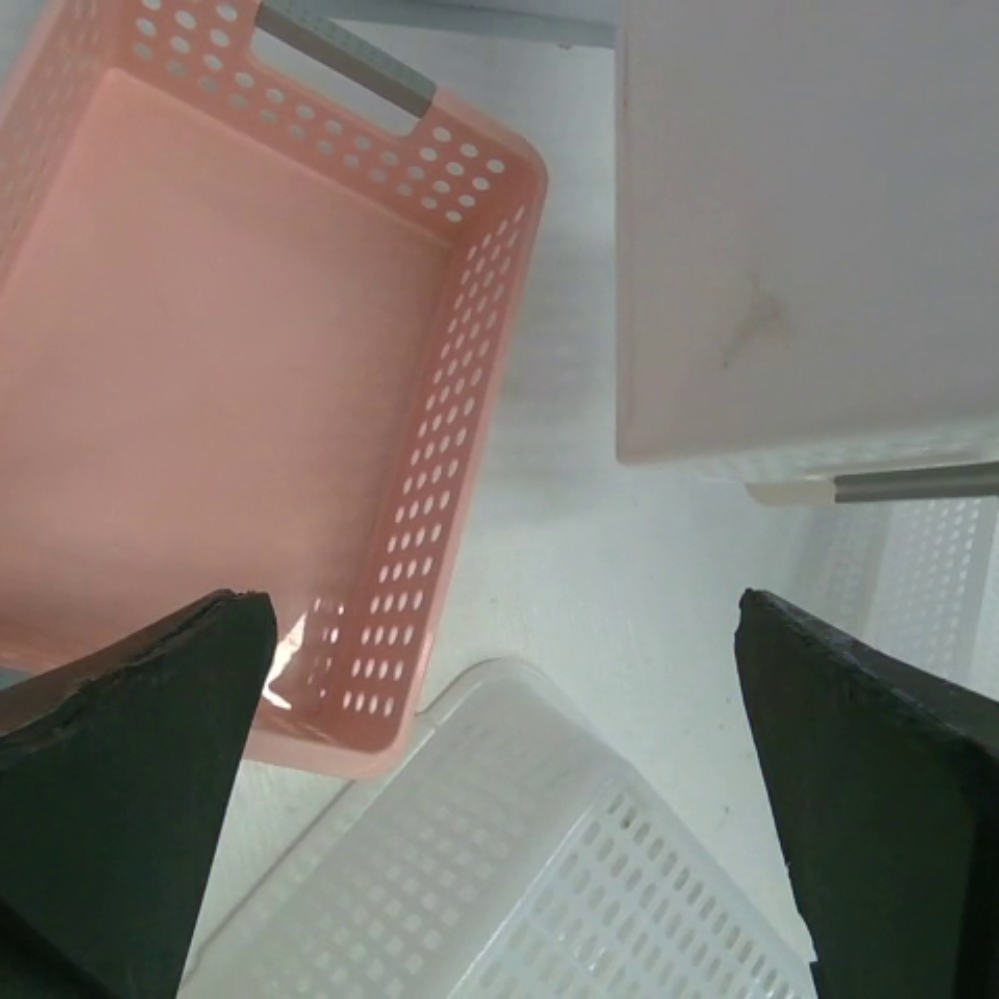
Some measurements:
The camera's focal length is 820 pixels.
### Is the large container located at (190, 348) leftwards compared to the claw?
Yes.

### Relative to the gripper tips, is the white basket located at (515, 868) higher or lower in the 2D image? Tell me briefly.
The white basket located at (515, 868) is lower in the 2D image.

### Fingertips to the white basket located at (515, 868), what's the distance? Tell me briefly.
roughly 19.9 centimeters

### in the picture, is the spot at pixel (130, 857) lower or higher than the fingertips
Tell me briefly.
The spot at pixel (130, 857) is lower in the picture.

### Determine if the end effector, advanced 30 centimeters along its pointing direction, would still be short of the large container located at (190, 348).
No.

